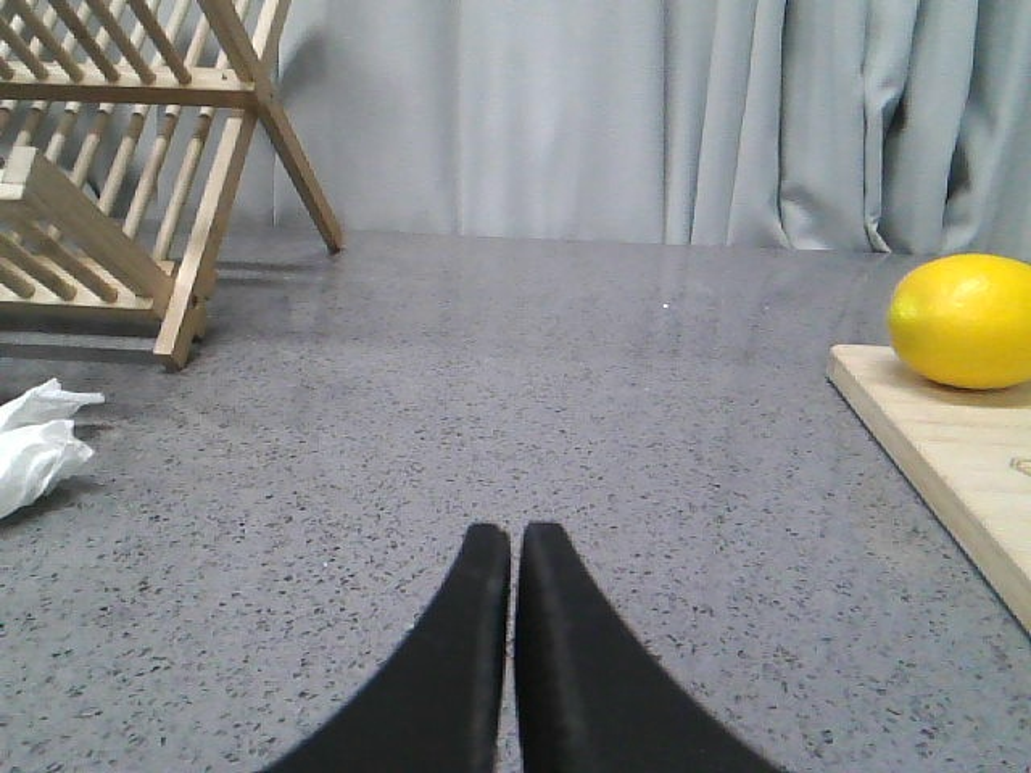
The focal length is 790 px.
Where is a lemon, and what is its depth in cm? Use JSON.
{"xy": [962, 319], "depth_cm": 35.2}
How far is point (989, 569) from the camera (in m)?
0.27
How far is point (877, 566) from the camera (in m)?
0.28
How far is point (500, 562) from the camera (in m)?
0.10
